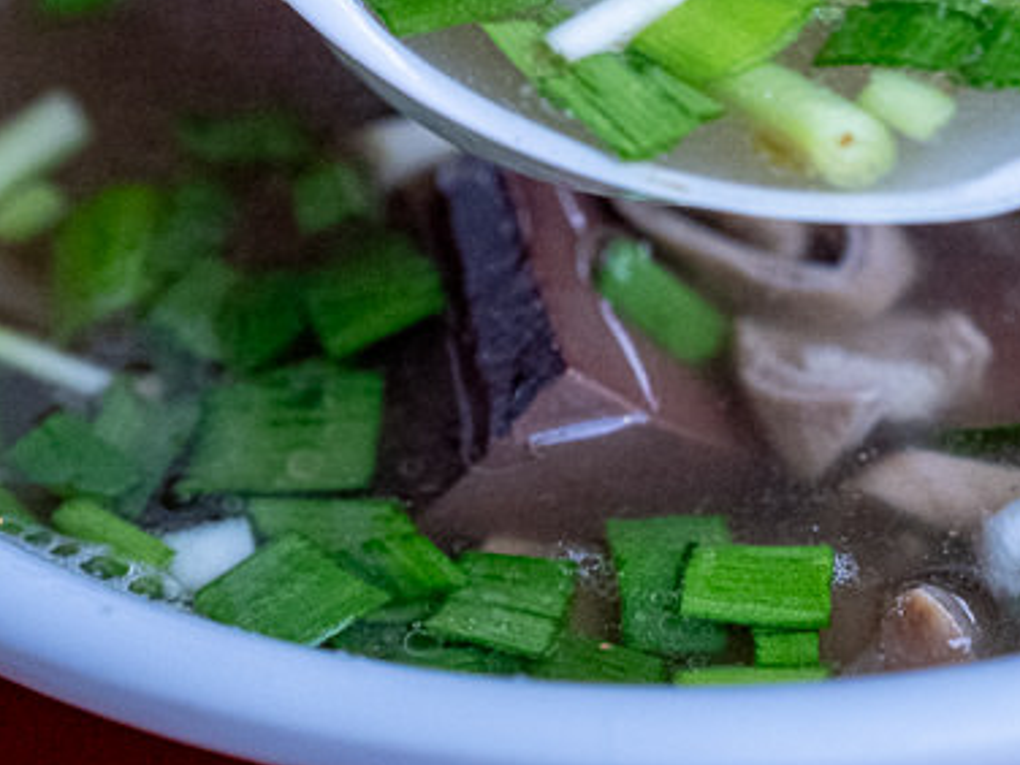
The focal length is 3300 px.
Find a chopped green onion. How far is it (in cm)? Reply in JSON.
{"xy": [609, 93], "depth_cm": 18.2}
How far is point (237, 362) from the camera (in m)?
0.199
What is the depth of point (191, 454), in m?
0.193
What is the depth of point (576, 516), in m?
0.189
